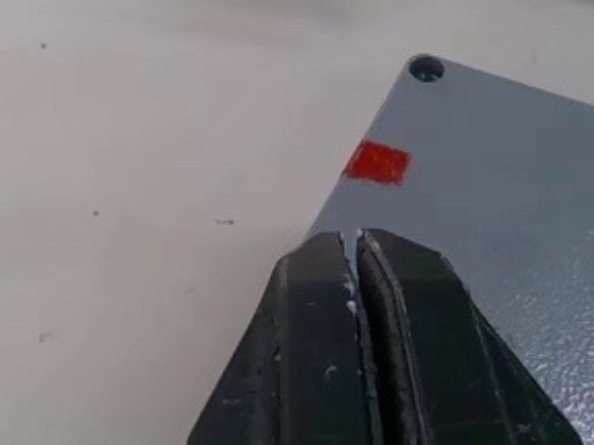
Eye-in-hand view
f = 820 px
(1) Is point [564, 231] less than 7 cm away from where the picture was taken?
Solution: no
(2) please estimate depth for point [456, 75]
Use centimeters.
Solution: 16.9
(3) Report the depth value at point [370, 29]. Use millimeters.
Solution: 255
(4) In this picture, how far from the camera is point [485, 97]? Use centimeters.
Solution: 16.5
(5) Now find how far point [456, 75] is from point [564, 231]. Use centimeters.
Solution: 4.2
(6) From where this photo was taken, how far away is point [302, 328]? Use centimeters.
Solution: 7.2
